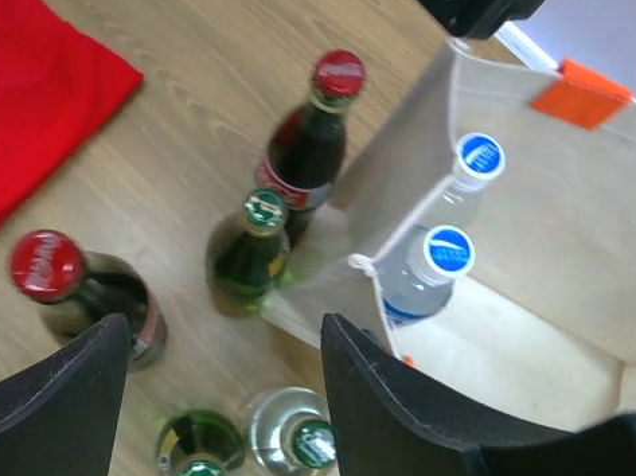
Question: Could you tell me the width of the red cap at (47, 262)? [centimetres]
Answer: Somewhere near 2.6 cm.

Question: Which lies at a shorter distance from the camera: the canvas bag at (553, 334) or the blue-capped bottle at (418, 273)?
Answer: Should be the blue-capped bottle.

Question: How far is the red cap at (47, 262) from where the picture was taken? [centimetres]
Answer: Looks like 19.5 cm.

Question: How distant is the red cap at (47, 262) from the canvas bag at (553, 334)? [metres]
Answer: Best guess: 0.484 m.

